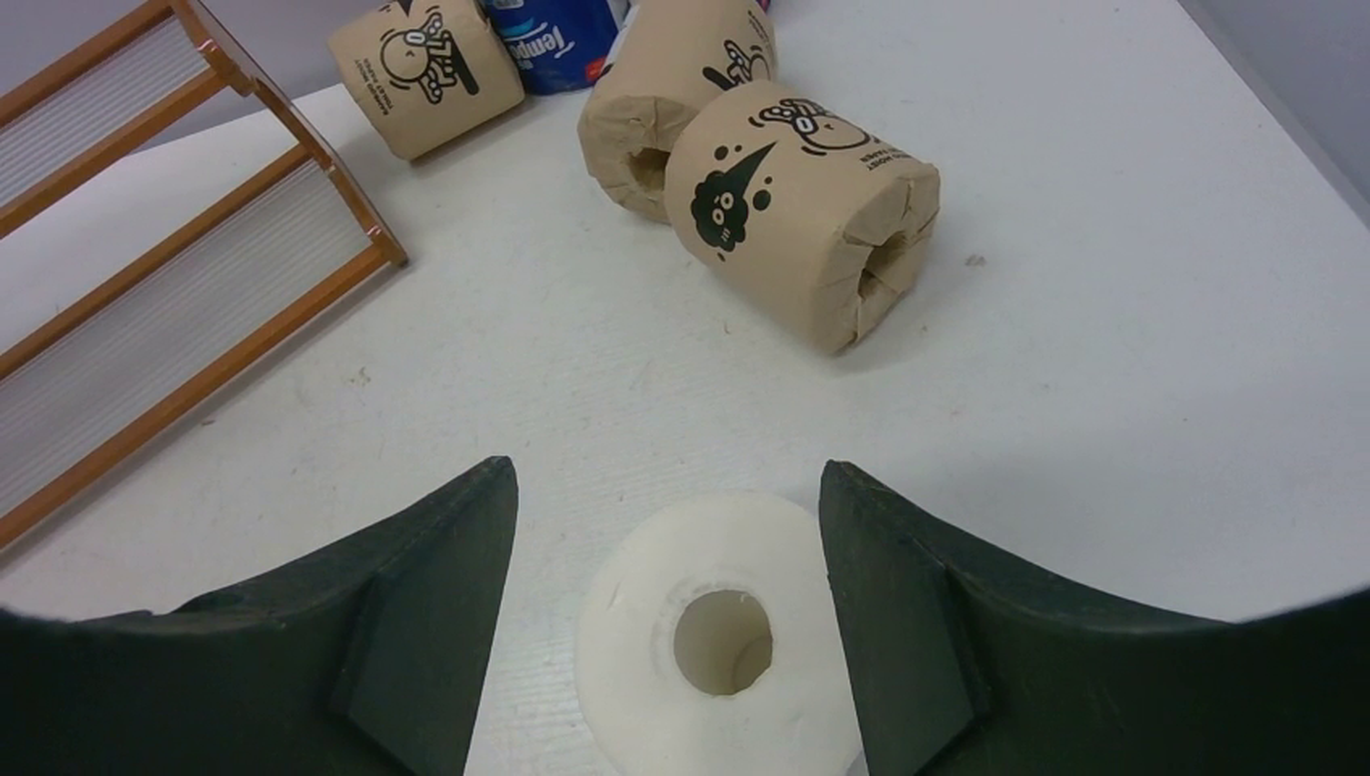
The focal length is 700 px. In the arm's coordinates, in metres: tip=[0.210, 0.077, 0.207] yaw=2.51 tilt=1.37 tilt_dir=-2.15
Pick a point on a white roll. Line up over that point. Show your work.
White roll: pixel (711, 647)
Spot straight below the gripper: (751, 584)
Gap right in the picture ≈ -0.019 m
Gap up in the picture ≈ -0.019 m
Picture right, in the arm's axes = (cos(yaw), sin(yaw)) = (cos(2.51), sin(2.51)) = (-0.807, 0.590)
Picture up, in the arm's axes = (-sin(yaw), cos(yaw)) = (-0.590, -0.807)
Move = gap right × picture right + gap up × picture up = -0.019 × (-0.807, 0.590) + (-0.019) × (-0.590, -0.807) = (0.027, 0.004) m
Goal = tip + move = (0.210, 0.077) + (0.027, 0.004) = (0.237, 0.081) m
Length of the move = √(0.027² + 0.004²) = 0.027 m
Already lined up (within 0.02 m)? 0.027 ≥ 0.02, so no
